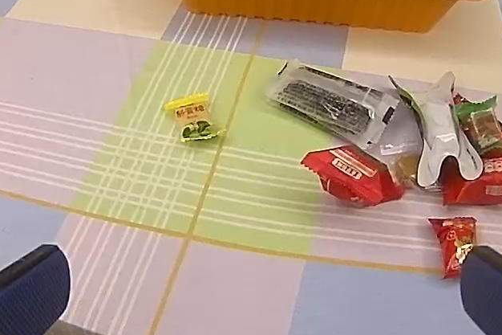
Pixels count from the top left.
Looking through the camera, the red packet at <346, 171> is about 13.4 inches away.
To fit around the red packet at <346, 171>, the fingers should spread 1.2 inches.
